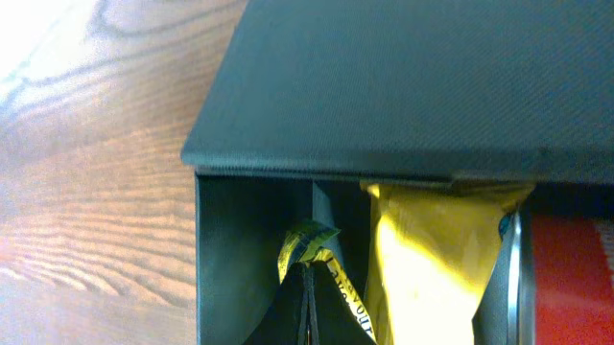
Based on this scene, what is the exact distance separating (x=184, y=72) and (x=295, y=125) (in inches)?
6.96

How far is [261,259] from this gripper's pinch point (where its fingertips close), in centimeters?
3.7

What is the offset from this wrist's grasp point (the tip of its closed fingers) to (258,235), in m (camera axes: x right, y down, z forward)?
(-0.018, -0.009, 0.031)

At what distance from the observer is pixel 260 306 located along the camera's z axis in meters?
0.127

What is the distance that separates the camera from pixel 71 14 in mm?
316

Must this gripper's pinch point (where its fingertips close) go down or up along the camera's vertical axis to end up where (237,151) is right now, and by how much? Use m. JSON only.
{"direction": "up", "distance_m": 0.040}

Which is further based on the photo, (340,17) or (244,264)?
(244,264)

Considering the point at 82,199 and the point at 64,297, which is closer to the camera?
the point at 82,199

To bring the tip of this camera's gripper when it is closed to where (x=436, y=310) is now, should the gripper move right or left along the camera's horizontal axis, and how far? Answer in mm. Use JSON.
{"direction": "right", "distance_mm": 46}

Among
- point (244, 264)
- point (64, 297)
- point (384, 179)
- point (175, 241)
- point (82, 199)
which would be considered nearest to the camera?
point (384, 179)

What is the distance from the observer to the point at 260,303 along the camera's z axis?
0.127 meters

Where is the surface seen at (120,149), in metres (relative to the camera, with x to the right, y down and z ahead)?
(-0.162, -0.019, 0.273)

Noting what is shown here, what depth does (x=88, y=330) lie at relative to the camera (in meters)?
0.311

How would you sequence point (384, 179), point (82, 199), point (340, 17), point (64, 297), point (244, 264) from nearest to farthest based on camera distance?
point (384, 179)
point (340, 17)
point (244, 264)
point (82, 199)
point (64, 297)

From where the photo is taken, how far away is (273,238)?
13.4 cm

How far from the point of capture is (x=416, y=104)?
67 millimetres

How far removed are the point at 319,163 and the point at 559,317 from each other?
6.0 centimetres

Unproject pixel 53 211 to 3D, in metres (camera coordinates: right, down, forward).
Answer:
(-0.283, 0.046, 0.348)

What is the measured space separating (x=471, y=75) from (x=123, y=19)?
300mm

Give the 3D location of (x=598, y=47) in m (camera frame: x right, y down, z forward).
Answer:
(0.053, -0.022, 0.055)

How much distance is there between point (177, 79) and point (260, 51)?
0.151 metres

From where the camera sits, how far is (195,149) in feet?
0.322

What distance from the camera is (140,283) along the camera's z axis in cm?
26.1

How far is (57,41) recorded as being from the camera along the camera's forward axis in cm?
33.5

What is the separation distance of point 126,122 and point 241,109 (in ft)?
0.714

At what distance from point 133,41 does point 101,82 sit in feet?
0.198

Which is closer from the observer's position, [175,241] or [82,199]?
[175,241]
